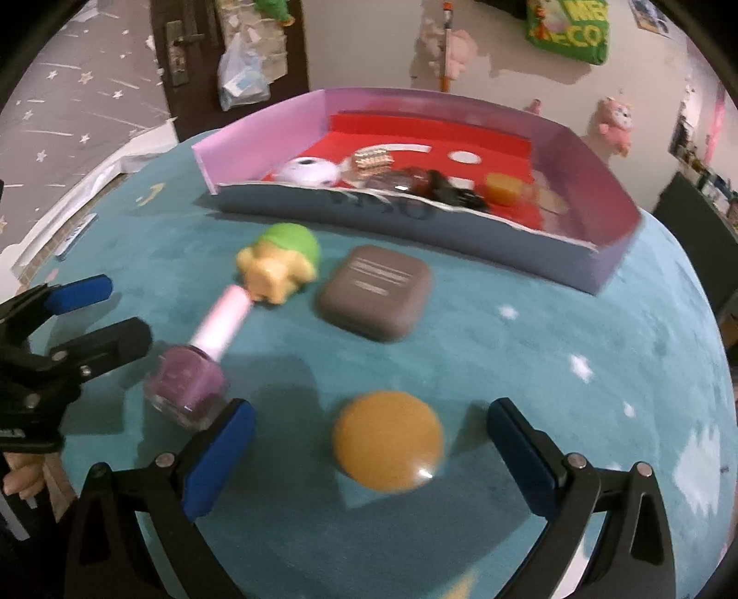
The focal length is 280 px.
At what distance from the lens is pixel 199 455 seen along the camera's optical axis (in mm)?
67

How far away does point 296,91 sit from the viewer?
97.9 centimetres

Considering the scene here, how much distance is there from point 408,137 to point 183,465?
365mm

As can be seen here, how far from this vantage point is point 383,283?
0.13 meters

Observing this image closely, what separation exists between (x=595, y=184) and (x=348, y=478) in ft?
0.86

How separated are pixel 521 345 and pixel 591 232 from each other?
12.8 centimetres

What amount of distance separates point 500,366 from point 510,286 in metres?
0.06

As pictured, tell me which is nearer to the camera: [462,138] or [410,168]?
[410,168]

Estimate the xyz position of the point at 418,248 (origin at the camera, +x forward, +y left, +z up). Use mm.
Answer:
(172, -31, 45)

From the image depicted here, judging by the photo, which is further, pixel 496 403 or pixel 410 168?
pixel 410 168

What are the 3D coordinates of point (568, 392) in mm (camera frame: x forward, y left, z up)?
(112, -99, -36)

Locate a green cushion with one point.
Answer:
(569, 27)

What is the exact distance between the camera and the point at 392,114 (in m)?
0.28

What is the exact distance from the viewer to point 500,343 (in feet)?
0.43

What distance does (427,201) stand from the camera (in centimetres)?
13.7

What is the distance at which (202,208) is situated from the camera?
22.6cm

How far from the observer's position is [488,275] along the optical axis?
6.22 inches

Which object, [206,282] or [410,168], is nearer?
[206,282]
